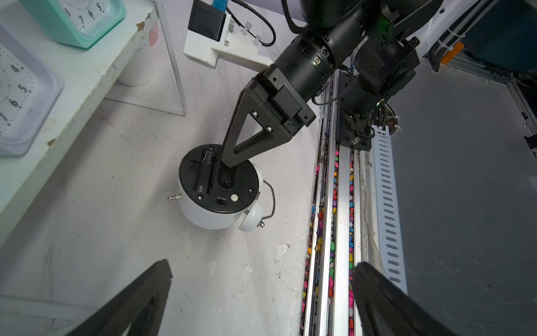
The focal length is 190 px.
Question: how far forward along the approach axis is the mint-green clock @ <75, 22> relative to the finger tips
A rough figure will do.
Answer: 12 cm

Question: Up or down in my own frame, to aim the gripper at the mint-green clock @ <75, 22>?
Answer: up

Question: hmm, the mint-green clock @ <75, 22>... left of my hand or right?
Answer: left

